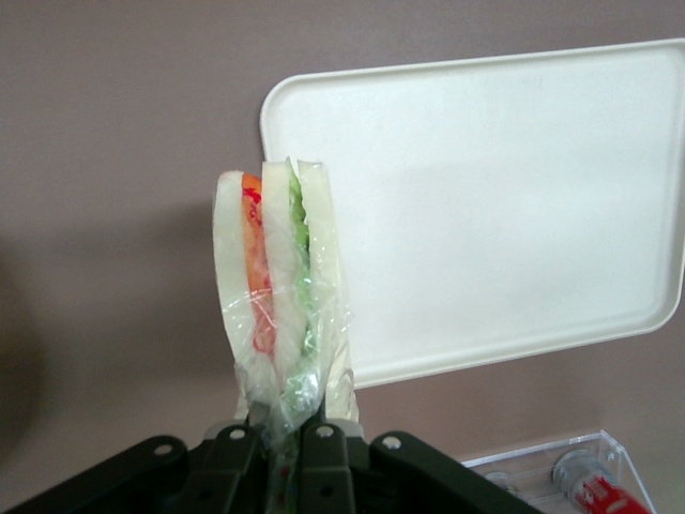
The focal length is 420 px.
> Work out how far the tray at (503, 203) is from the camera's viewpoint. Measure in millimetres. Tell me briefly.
About 363 millimeters from the camera.
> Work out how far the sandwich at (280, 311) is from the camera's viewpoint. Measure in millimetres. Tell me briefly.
About 131 millimeters from the camera.
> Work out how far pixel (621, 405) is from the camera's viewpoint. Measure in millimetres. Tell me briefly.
About 445 millimeters from the camera.
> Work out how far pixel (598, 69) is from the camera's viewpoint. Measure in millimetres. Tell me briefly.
About 345 millimeters from the camera.
